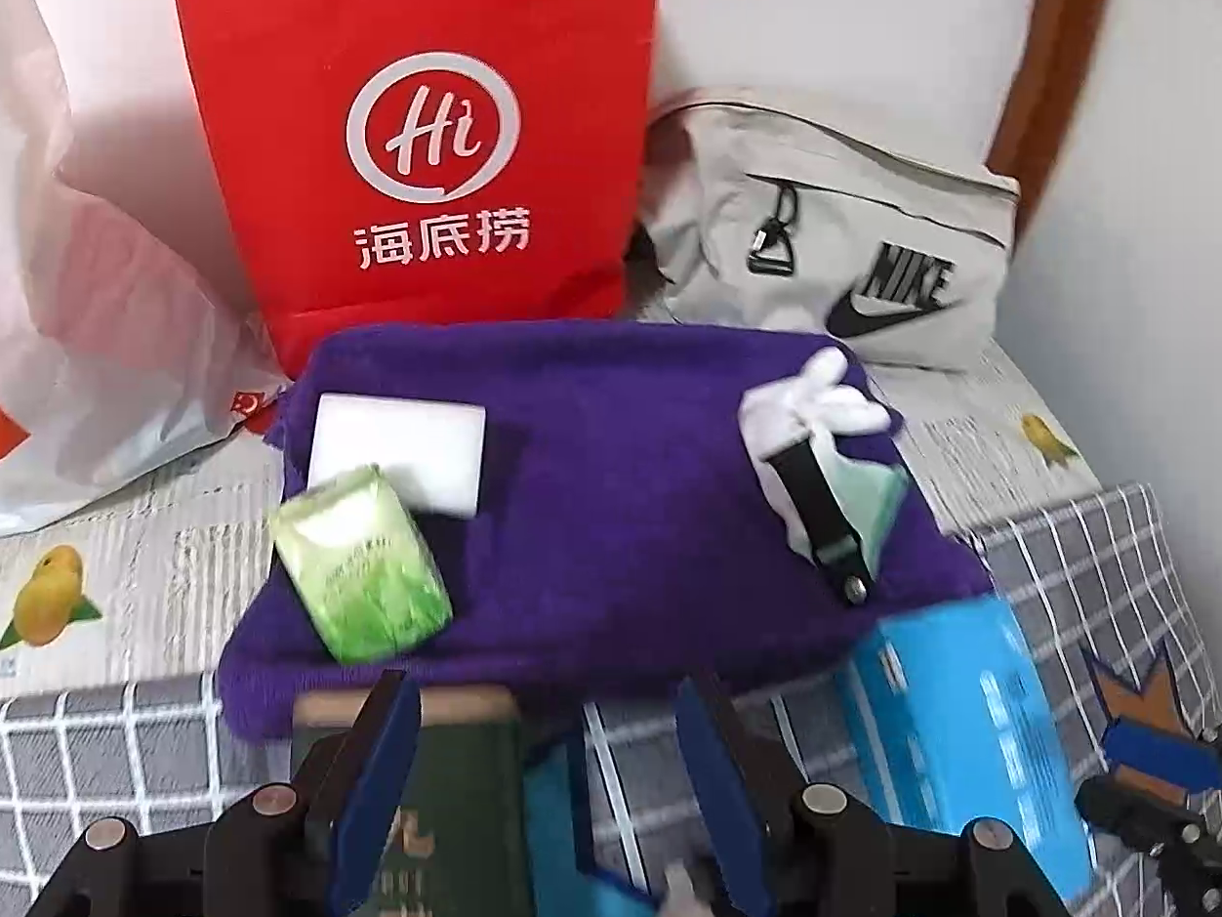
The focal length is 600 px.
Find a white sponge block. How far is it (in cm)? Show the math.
Pixel: (403, 449)
Endpoints: (313, 444), (482, 463)
Size in pixels = √((482 − 313)² + (463 − 444)²) = 170 px
Real size ≈ 8.0 cm
Depth = focal length × real size ÷ size in pixels = 600 × 8.0 ÷ 170 = 28.2 cm
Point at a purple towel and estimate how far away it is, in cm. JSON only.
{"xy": [608, 527], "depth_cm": 30.1}
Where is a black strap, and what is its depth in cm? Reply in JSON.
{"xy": [814, 501], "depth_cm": 29.1}
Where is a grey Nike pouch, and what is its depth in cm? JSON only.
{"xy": [842, 244], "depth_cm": 32.5}
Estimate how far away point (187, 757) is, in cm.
21.4
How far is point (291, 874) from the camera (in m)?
0.066
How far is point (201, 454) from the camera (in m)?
0.323
